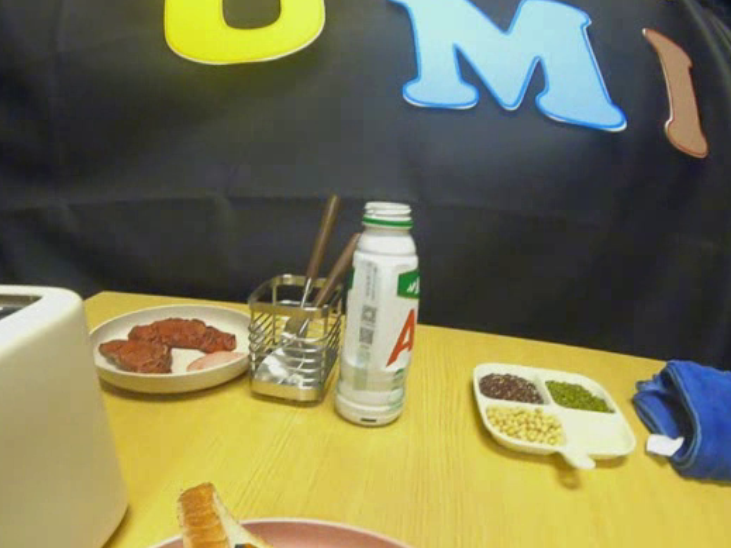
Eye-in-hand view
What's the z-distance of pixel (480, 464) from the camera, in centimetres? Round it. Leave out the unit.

35

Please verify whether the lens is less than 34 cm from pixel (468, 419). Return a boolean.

false

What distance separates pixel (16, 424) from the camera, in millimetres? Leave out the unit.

139

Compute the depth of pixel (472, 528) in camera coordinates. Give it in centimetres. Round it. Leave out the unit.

27

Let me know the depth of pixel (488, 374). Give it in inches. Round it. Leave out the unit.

20

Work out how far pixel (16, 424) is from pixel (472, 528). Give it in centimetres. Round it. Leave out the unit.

29

